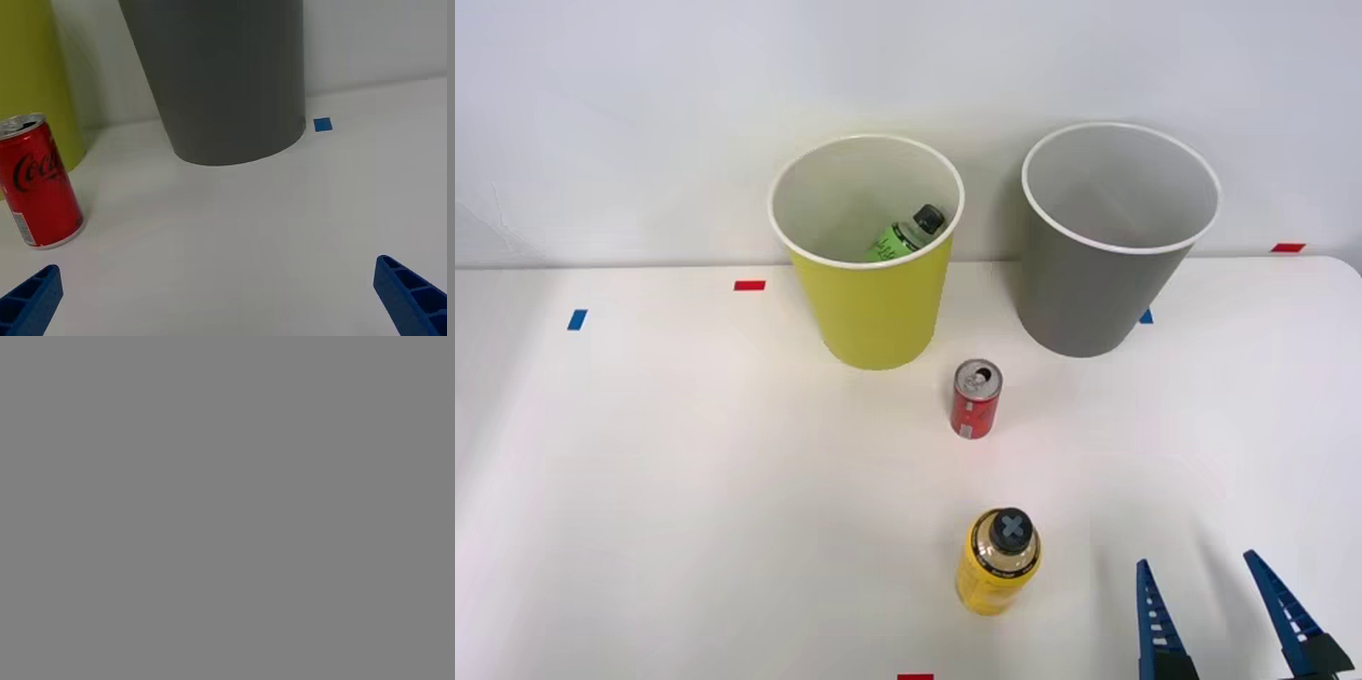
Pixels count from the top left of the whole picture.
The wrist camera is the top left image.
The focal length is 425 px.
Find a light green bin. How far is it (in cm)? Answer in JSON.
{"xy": [11, 74], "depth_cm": 41.9}
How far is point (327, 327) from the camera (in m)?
0.231
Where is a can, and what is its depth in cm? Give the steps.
Location: (31, 181)
Edges: (8, 119), (58, 244)
Size in pixels = √((58 - 8)² + (244 - 119)²) = 135 px
True size ≈ 11.1 cm
Depth = focal length × true size / size in pixels = 425 × 11.1 / 135 = 34.9 cm
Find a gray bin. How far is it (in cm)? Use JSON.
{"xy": [220, 40], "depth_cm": 37.3}
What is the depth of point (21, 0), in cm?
41.1
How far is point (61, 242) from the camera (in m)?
0.356
